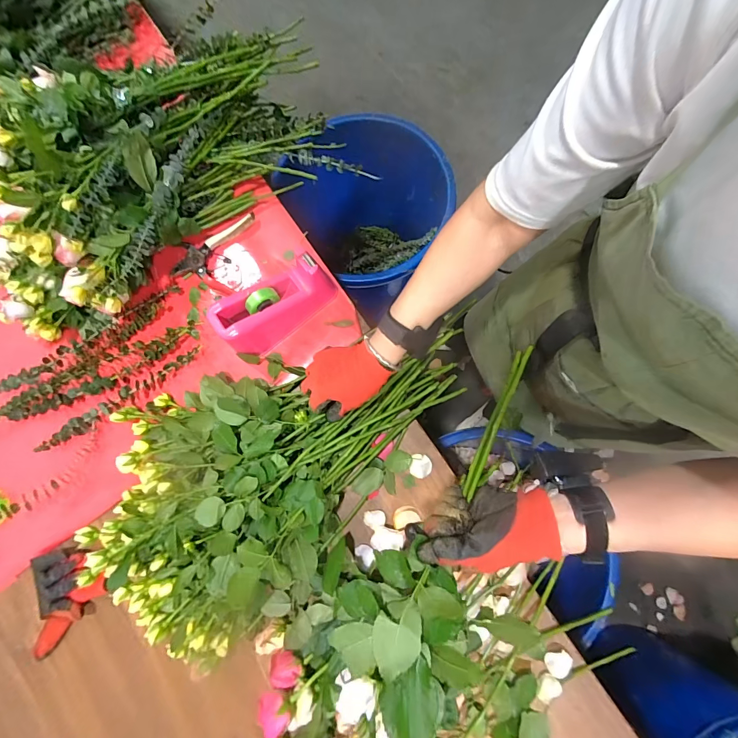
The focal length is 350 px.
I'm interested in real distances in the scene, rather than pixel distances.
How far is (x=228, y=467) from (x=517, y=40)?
195.6 cm

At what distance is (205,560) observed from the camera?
48.6 cm

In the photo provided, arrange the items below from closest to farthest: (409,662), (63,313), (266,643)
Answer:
(409,662)
(266,643)
(63,313)

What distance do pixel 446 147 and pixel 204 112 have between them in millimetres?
1061

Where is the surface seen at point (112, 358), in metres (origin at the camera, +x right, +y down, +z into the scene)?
(-0.457, -0.019, 0.628)

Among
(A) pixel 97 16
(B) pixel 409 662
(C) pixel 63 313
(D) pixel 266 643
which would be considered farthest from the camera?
(A) pixel 97 16

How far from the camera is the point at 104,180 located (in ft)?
1.807

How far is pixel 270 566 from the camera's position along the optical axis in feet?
1.583

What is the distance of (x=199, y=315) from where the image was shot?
25.76 inches

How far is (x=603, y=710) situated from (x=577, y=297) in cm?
62.8

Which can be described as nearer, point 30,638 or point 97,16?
point 30,638

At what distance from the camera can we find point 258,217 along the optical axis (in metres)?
0.680

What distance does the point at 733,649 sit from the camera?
3.969 feet

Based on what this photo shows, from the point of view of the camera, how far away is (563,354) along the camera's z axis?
0.447 metres

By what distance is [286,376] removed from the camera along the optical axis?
606 mm

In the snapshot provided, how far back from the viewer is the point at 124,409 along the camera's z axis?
0.601m

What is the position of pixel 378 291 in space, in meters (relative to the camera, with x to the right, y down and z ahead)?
(0.024, -0.201, 0.911)

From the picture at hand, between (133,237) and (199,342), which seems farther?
(199,342)

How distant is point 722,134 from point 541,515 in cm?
31.9

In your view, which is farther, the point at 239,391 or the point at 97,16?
the point at 97,16

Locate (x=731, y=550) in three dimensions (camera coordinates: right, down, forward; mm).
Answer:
(332, 166, 323)

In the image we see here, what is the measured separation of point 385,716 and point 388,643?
57mm

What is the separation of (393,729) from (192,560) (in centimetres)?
32.0
